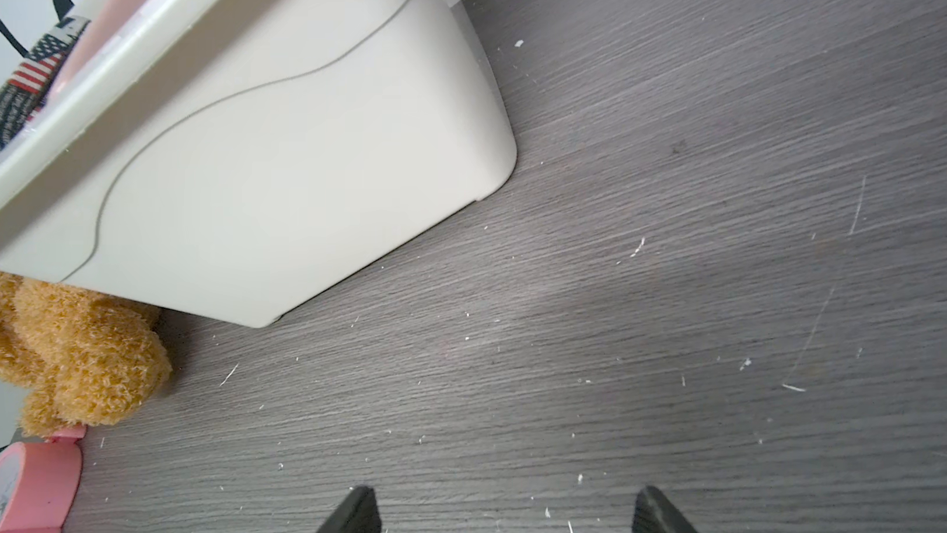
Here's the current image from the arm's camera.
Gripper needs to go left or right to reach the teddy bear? Left
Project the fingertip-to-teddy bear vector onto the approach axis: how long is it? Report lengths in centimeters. 20.8 cm
